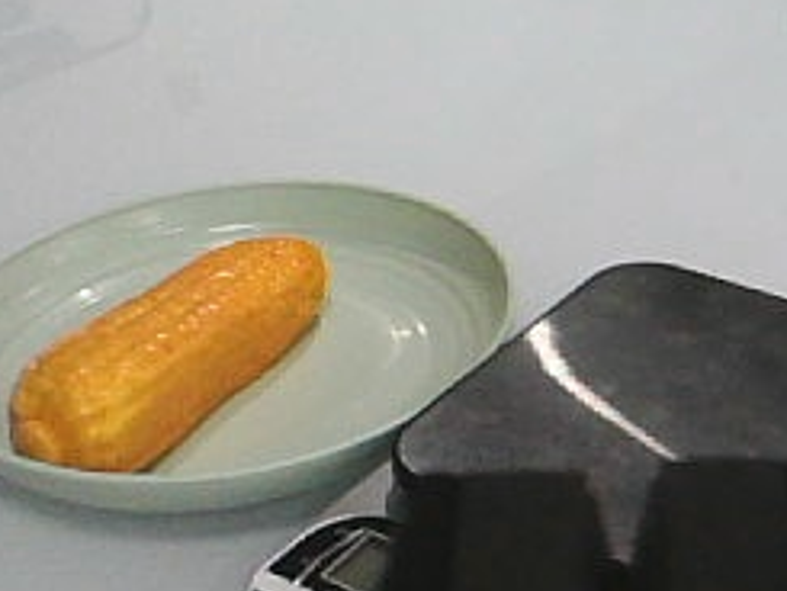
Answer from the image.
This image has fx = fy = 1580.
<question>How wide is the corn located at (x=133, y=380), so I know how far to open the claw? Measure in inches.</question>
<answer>Approximately 1.8 inches.</answer>
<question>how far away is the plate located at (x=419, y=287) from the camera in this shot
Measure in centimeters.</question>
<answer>Somewhere near 59.0 centimeters.</answer>
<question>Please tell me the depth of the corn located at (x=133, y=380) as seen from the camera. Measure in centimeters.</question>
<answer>Roughly 48.3 centimeters from the viewpoint.</answer>
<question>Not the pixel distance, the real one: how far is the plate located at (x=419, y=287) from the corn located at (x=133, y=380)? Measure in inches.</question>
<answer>approx 5.2 inches</answer>
